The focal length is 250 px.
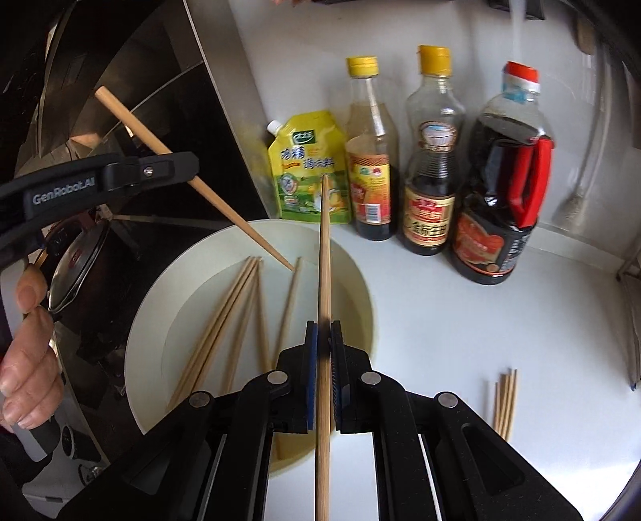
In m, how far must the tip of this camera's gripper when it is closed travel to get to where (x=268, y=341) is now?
0.148

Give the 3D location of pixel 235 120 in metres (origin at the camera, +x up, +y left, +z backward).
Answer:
(0.204, 0.116, -0.271)

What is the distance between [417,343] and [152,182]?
27.4 cm

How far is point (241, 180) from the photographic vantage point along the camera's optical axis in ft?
1.116

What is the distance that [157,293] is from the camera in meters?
0.278

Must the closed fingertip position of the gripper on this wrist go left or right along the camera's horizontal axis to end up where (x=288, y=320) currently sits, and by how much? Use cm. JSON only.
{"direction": "left", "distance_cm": 3.9}

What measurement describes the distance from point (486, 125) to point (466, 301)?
20.2 cm

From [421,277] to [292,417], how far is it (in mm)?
276

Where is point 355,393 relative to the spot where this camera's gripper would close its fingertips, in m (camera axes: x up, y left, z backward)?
(-0.003, -0.010, 0.057)

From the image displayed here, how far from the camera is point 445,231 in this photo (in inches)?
11.07

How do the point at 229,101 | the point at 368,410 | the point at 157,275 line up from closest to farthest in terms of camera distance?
1. the point at 368,410
2. the point at 229,101
3. the point at 157,275

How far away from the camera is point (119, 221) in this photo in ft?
2.199

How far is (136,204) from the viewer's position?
2.234ft

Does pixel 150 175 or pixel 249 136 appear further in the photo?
pixel 249 136

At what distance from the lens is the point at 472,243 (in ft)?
0.797

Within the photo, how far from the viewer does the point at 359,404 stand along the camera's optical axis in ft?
0.226

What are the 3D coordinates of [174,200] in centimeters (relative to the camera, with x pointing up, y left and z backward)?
(15.9, 32.7, -46.0)

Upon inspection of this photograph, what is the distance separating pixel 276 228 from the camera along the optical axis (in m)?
0.299

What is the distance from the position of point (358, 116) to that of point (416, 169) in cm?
8.6

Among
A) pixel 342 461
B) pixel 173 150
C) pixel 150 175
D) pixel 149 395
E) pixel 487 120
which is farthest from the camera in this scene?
pixel 173 150

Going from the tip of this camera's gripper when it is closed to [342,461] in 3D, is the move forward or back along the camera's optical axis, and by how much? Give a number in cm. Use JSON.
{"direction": "forward", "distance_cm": 5.8}

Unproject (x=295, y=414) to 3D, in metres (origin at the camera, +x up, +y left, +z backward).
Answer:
(-0.042, 0.008, -0.064)

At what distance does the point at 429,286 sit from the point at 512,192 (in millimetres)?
154

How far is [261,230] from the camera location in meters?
0.306

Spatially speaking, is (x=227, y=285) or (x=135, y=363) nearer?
(x=135, y=363)

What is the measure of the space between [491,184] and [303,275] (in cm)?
24.0

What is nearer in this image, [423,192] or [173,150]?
[423,192]
